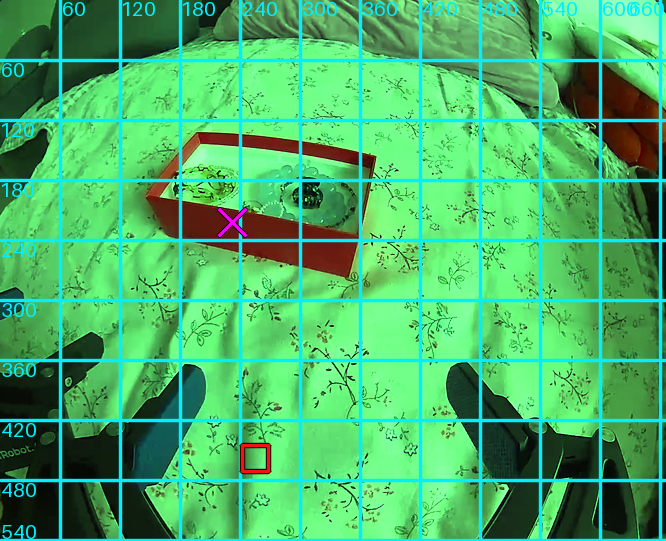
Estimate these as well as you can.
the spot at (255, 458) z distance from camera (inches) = 6
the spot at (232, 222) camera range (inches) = 8
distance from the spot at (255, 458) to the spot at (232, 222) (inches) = 7
